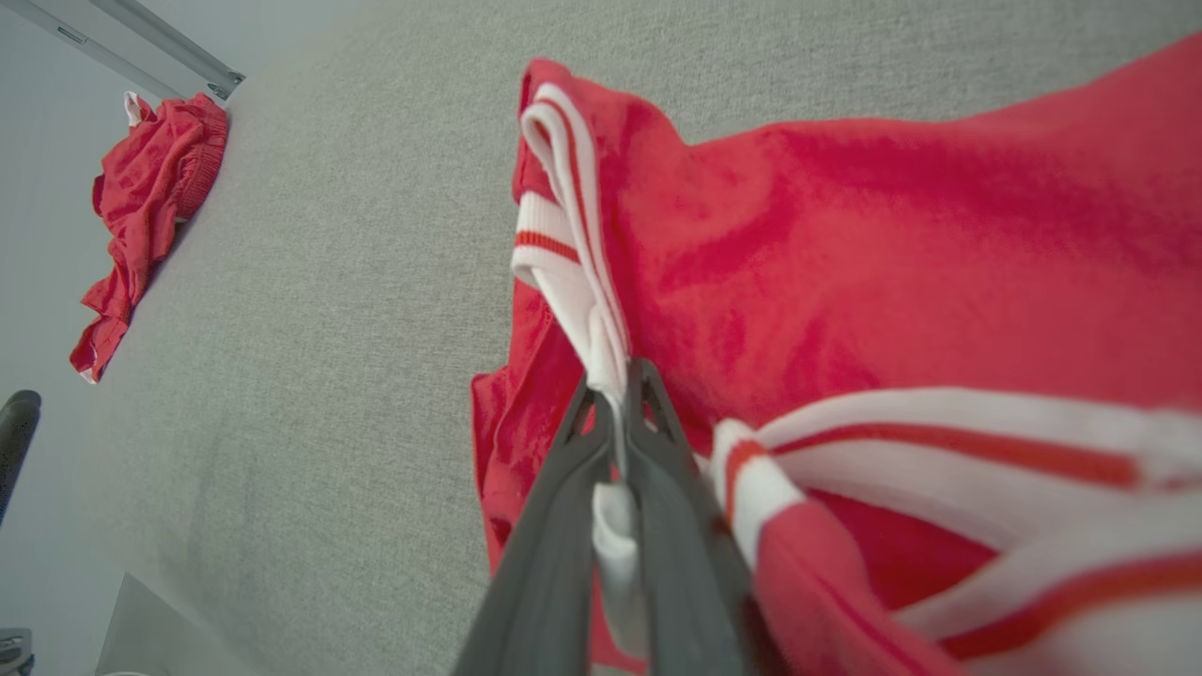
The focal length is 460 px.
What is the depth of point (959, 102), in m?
0.139
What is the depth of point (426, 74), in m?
0.264
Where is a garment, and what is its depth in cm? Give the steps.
Location: (152, 186)
Opposite edges: (82, 375), (183, 101)
Span in pixels = √((183 - 82)² + (375 - 101)²) = 292 px
True span ≈ 24.4 cm
Distance = focal length × true span / span in pixels = 460 × 24.4 / 292 = 38.4 cm
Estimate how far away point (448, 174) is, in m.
0.225
